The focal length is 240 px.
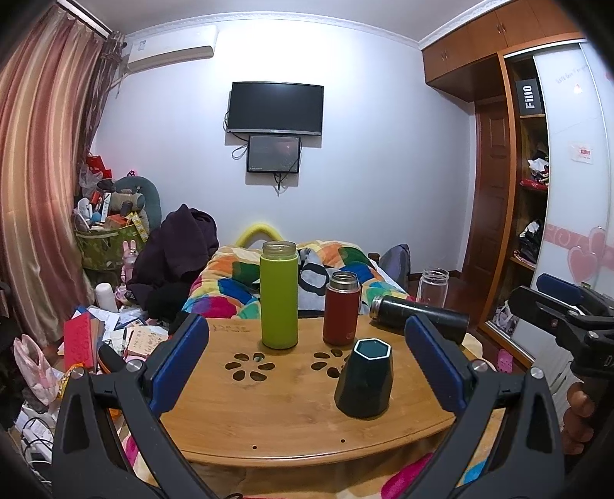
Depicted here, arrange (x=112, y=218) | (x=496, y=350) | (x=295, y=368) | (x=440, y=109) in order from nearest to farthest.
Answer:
1. (x=295, y=368)
2. (x=496, y=350)
3. (x=112, y=218)
4. (x=440, y=109)

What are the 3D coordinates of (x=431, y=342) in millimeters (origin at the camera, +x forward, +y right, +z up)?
(82, 51, -38)

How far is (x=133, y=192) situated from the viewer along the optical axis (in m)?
1.49

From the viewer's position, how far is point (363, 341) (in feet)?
0.88

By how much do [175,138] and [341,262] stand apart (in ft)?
5.41

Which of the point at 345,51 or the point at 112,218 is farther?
the point at 345,51

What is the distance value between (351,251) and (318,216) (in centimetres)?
88.0

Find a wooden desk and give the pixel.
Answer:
[268, 414]

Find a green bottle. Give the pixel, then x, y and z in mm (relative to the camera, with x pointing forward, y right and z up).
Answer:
(279, 294), at (367, -44, -71)

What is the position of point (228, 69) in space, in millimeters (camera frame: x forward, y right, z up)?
(1481, -655, 1499)

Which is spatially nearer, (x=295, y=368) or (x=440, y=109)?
(x=295, y=368)

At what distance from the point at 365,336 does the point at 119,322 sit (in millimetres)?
810

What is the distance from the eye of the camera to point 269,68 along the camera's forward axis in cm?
153.4

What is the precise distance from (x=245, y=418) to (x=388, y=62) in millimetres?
2580

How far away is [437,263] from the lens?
7.585 feet

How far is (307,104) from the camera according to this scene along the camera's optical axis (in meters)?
1.63

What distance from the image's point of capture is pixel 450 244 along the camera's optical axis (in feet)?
7.49

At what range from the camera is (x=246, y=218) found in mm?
1877

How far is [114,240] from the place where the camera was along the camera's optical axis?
4.127 feet
